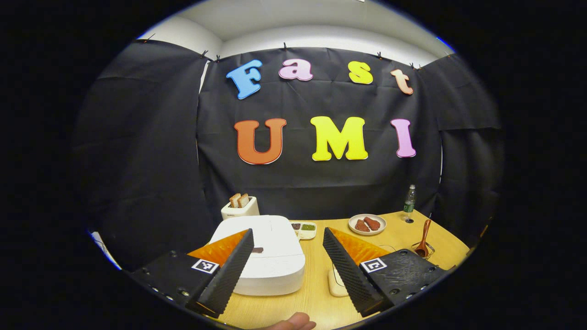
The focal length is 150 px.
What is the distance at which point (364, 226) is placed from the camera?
58.6 centimetres

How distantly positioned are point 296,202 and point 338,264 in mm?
752

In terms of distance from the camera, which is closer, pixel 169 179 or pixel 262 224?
pixel 262 224

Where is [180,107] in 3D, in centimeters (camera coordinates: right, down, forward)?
(-68.1, -41.9, 61.3)

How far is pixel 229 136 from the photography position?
79.9 cm

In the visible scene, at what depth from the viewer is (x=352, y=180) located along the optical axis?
80.6 centimetres

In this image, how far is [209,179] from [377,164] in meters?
1.039

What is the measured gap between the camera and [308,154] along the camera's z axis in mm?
818

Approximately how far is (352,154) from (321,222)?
467mm

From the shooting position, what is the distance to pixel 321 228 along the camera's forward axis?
644mm

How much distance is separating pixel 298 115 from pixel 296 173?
1.270ft

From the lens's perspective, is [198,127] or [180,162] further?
[198,127]

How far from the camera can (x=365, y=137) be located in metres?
0.793

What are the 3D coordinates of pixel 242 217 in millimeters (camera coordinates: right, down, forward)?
(-176, 196, 467)

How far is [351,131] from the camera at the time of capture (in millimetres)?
800

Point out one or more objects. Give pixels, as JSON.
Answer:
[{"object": "closed rice cooker", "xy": [268, 257]}]

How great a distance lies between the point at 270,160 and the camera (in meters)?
0.815

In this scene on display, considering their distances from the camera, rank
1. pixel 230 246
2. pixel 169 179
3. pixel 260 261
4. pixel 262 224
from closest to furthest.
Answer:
pixel 230 246, pixel 260 261, pixel 262 224, pixel 169 179
